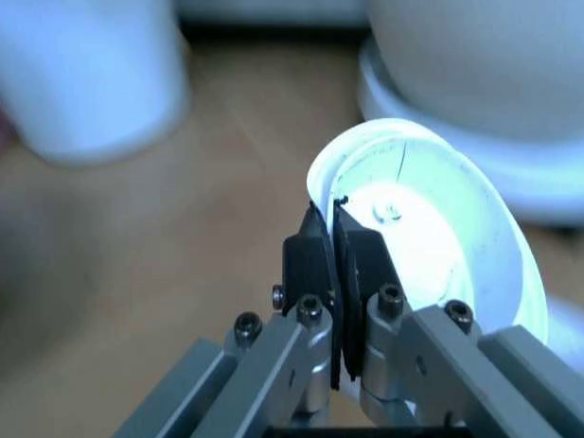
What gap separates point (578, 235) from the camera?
419 millimetres

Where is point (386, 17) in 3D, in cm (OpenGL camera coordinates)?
(12.4, 19.7, -39.9)

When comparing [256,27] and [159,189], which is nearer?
[159,189]

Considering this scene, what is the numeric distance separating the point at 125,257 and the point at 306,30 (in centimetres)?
68.3

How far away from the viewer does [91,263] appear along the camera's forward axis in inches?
17.98

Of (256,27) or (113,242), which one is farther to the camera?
(256,27)

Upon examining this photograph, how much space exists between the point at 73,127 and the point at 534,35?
70.0 centimetres

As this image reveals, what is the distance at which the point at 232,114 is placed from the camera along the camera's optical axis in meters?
0.702

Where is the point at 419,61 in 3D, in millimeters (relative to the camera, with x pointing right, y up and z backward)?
(154, 142, -367)

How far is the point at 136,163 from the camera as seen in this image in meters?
0.610

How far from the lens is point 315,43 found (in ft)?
2.923

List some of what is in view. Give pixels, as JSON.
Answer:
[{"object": "white round disc", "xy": [438, 221]}]

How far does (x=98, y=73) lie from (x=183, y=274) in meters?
0.336

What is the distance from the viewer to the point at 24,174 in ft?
2.024

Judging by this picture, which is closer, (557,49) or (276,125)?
(557,49)

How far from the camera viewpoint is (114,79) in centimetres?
55.9

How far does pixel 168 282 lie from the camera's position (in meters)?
0.424

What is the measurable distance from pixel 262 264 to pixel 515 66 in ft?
1.097
